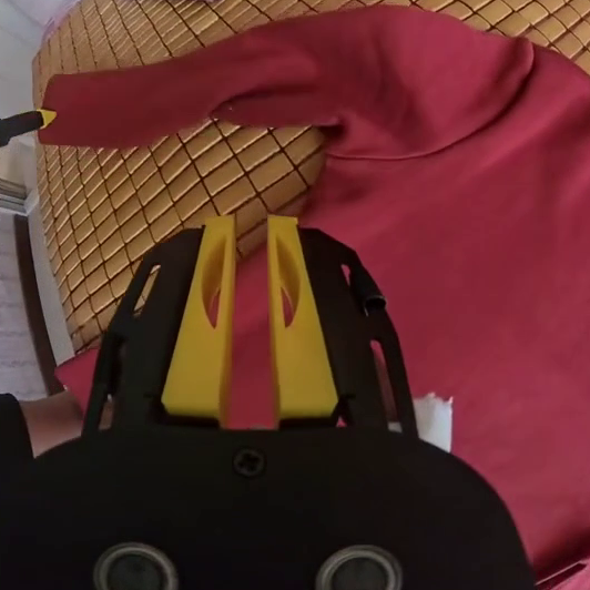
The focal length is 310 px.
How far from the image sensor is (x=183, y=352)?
7.2cm

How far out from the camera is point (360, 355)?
0.250 feet

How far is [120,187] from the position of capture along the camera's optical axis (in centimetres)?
27.1

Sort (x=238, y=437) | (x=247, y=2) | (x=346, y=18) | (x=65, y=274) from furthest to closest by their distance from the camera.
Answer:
(x=65, y=274), (x=247, y=2), (x=346, y=18), (x=238, y=437)

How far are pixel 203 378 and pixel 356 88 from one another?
221mm

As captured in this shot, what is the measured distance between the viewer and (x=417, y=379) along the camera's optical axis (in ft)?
0.654

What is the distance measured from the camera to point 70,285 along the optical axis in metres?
0.292

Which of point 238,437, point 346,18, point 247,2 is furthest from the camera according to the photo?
point 247,2

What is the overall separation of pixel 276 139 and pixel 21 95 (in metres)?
1.070

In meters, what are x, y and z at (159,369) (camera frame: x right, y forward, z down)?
(-0.030, 0.067, 0.018)

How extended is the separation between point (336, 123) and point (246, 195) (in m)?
0.089

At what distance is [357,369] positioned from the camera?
73mm

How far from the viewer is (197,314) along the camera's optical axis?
0.080m

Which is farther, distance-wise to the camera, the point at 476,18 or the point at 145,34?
the point at 145,34

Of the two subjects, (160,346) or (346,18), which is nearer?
(160,346)

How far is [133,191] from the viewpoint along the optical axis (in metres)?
0.265

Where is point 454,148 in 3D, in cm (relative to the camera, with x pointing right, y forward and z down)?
(11.4, 18.6, -9.4)

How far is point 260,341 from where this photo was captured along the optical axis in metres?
0.227

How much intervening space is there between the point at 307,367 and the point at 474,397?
17.4 centimetres

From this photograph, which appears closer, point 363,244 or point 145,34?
point 363,244

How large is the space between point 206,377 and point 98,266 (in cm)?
28.1

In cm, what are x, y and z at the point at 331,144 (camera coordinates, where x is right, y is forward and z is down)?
(2.9, 20.9, -10.7)

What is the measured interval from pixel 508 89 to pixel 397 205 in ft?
0.421
